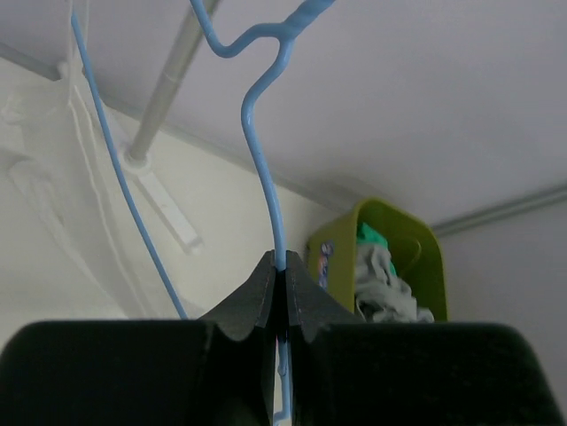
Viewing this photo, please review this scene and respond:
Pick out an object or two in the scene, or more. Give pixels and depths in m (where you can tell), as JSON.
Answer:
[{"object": "green bin", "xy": [416, 244], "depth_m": 0.804}, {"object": "blue hanger", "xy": [252, 136]}]

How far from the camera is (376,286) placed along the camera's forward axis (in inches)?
23.71

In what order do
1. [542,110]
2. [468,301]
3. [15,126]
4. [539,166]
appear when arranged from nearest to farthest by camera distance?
[15,126], [542,110], [539,166], [468,301]

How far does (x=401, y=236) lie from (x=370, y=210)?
5.71 inches

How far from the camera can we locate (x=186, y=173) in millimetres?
650

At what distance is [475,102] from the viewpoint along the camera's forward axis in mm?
557

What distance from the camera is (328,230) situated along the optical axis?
27.74 inches

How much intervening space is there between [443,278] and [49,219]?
726mm

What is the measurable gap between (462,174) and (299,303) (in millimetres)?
748

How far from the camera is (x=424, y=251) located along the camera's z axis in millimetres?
799

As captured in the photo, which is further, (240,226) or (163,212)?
(240,226)

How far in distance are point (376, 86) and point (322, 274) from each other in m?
0.346

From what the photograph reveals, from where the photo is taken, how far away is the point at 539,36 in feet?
1.486

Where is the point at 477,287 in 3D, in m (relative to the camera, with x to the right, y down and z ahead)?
(0.453, 0.161, 0.812)

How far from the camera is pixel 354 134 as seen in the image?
65.0 cm

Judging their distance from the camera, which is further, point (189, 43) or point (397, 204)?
point (397, 204)

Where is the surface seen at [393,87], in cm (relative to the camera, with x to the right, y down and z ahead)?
(17.1, -20.7, 54.6)

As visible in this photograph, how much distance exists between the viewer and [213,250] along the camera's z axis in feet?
2.070
